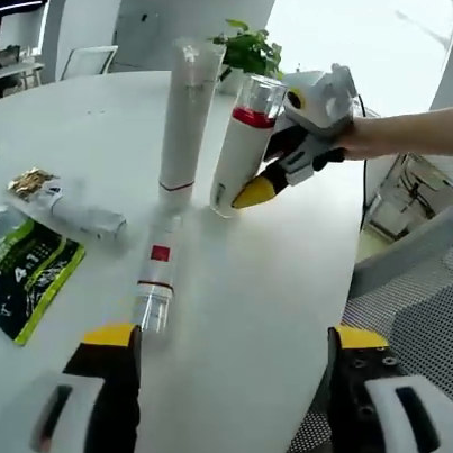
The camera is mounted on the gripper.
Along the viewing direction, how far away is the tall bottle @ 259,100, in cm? 20 centimeters.
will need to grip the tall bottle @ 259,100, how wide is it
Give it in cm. 4 centimeters.
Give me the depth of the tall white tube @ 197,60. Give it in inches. 7 inches.
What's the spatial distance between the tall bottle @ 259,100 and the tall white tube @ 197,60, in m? 0.07 meters.
